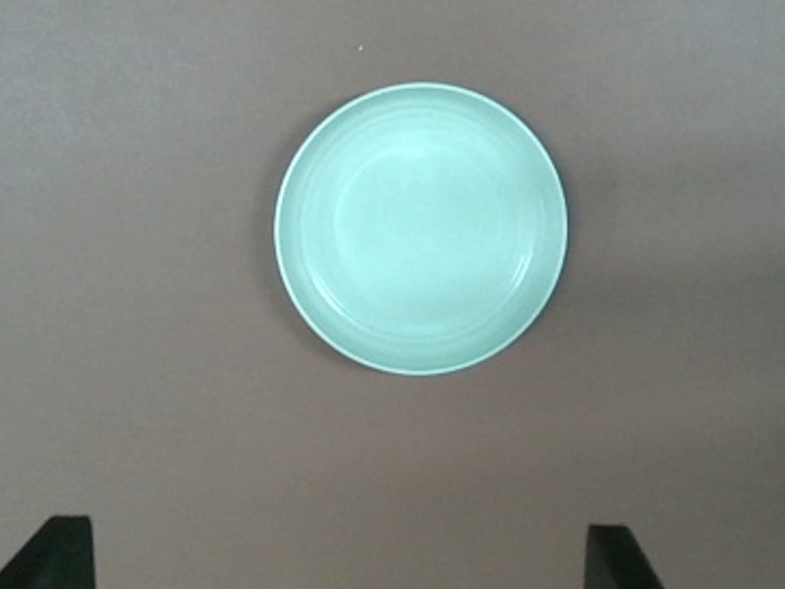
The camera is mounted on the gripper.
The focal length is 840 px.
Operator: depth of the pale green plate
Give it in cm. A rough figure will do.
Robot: Around 53 cm.
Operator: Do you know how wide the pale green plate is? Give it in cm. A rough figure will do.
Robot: About 18 cm across.
